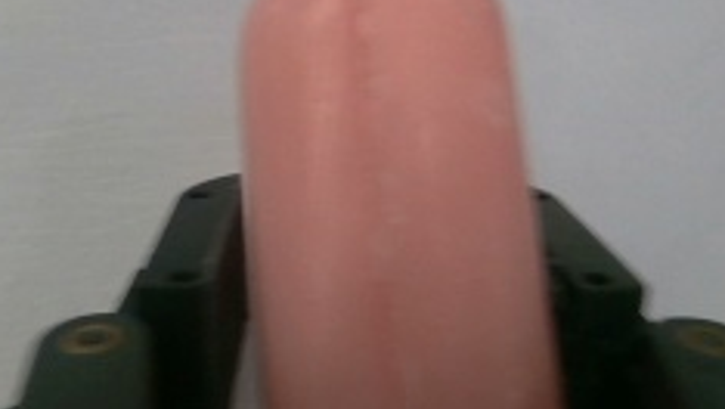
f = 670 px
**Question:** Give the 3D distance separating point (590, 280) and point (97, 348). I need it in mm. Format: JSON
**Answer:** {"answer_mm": 57}

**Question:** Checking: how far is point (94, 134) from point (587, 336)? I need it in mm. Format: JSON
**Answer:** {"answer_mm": 89}

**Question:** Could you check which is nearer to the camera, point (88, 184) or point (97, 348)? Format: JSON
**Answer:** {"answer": "point (97, 348)"}

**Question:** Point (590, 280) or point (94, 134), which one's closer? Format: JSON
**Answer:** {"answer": "point (590, 280)"}

